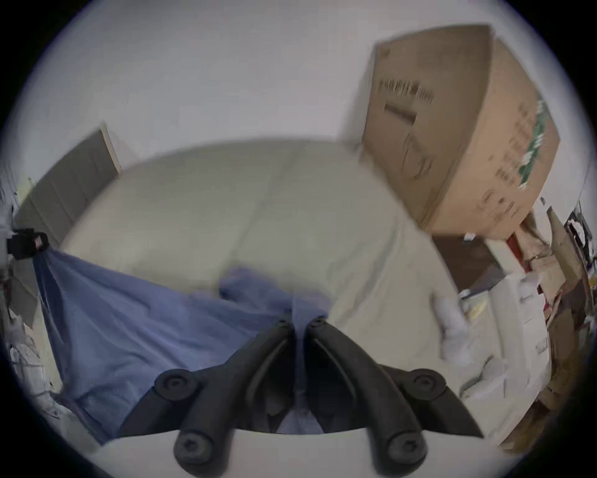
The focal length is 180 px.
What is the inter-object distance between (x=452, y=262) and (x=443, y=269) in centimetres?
4.6

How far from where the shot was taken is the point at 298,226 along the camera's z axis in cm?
34.8

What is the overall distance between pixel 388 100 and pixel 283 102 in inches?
17.18

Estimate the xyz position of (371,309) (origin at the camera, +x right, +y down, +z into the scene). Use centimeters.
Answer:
(11.2, 10.8, 24.4)

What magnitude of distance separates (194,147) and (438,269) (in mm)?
1020

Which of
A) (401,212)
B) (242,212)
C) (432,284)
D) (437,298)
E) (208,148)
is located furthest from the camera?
(208,148)

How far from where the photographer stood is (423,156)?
1.080ft

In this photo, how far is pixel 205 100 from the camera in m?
0.57

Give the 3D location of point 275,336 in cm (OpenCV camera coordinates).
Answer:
(-1.2, 5.0, 8.1)

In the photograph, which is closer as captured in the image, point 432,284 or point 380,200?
point 432,284

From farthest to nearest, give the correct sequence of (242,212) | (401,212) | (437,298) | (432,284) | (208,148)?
(208,148) > (401,212) > (242,212) > (432,284) > (437,298)

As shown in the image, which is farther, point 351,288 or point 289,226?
point 289,226

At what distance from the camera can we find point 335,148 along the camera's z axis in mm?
643

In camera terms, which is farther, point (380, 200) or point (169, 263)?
point (380, 200)

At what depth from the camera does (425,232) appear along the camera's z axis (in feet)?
1.16

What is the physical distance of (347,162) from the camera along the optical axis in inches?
22.14

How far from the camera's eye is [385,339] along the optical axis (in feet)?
0.70

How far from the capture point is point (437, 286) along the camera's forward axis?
266mm

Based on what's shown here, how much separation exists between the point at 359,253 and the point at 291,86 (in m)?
0.73

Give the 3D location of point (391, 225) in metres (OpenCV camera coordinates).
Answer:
(0.213, -0.031, 0.366)

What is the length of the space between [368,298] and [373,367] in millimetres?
222

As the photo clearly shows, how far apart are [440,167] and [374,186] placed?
0.21m

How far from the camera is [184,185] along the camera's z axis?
1.492 ft
